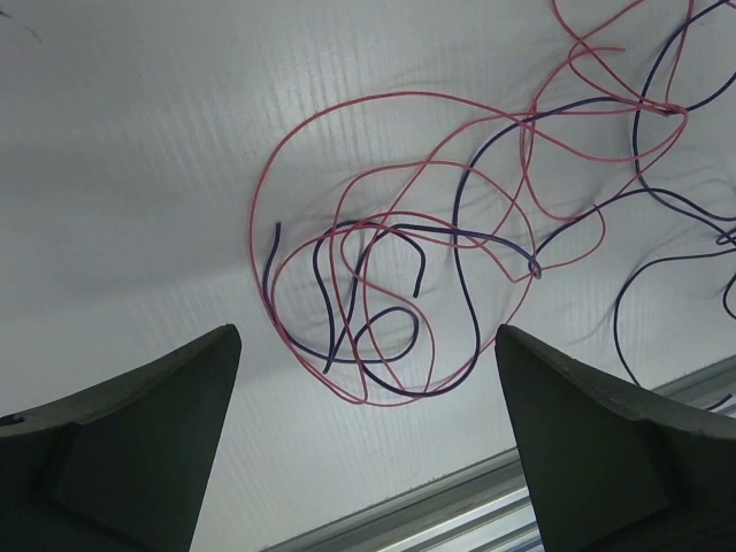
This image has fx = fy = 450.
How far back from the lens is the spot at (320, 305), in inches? around 8.4 inches
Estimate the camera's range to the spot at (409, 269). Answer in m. around 0.220 metres
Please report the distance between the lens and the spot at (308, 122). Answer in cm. around 18.0 centimetres
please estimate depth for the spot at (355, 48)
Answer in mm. around 174 millimetres
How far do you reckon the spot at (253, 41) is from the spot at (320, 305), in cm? around 11.3 centimetres
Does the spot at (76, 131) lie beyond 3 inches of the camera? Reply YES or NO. YES
